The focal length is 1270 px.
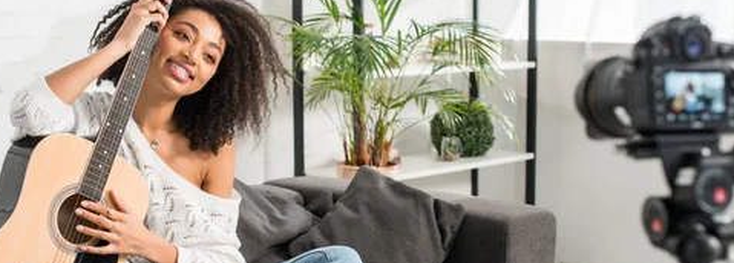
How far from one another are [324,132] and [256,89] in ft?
4.89

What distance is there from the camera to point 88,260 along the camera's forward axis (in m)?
2.14

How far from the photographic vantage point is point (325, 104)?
4121 mm

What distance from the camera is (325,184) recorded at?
333 cm

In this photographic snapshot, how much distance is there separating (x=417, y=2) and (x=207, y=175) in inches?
79.4

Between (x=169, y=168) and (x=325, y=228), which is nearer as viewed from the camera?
(x=169, y=168)

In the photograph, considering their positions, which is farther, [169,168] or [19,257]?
[169,168]

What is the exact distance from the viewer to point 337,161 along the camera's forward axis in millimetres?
4047

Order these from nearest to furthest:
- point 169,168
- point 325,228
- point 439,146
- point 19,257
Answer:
point 19,257 < point 169,168 < point 325,228 < point 439,146

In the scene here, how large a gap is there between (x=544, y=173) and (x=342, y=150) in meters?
0.93

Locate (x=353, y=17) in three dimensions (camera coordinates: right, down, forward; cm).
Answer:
(-4, -34, 374)

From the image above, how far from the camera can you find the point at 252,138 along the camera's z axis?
12.4 ft

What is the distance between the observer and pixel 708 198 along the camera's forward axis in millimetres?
1177

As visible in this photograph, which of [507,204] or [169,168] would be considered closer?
[169,168]

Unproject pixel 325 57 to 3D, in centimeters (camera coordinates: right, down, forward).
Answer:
(-12, -21, 354)

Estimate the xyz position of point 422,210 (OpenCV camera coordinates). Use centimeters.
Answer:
(13, 19, 306)

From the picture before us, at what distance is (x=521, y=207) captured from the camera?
308 cm

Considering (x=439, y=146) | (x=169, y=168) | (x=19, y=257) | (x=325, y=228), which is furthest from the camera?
(x=439, y=146)

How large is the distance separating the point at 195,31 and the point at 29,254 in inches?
24.7

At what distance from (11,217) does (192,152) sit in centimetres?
54

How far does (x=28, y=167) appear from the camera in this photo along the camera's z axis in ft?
6.72

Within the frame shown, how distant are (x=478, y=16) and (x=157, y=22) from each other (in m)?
2.58

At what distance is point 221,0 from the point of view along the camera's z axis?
2.60m
